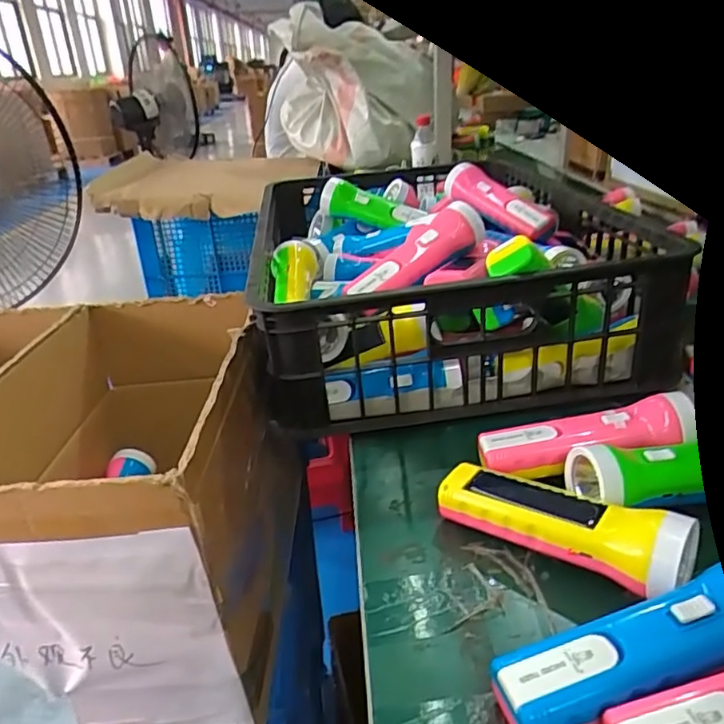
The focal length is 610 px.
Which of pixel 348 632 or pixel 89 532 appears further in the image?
pixel 348 632

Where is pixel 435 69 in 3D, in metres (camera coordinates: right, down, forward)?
(0.159, -0.629, 1.303)

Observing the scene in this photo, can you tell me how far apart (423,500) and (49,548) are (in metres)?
0.264

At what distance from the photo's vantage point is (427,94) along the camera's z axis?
4.470ft

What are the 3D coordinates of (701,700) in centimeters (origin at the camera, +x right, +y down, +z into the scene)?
(15.5, 15.4, 27.7)

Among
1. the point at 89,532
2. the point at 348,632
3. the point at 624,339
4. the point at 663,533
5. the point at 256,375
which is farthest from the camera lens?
the point at 348,632

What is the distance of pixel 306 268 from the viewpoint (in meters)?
0.676

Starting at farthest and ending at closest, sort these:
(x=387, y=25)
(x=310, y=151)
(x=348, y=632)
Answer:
(x=387, y=25), (x=310, y=151), (x=348, y=632)

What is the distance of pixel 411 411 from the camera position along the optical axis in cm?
56.0

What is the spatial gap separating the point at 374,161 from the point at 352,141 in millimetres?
87

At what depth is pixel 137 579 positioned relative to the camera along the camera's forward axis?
16.32 inches

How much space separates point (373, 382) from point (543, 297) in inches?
6.47

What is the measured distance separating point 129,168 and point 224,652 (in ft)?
4.886

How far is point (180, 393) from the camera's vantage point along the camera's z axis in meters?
0.746

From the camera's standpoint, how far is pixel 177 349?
0.723 meters

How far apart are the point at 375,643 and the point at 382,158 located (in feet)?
4.470

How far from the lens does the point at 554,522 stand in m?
0.382

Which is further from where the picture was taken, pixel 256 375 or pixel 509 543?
pixel 256 375

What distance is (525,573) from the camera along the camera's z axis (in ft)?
1.300

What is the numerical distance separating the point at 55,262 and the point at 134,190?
0.475m

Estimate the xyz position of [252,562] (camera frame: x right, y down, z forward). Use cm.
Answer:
(-9.0, 16.4, 49.5)

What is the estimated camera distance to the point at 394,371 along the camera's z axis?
0.553m

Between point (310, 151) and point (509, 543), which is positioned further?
point (310, 151)
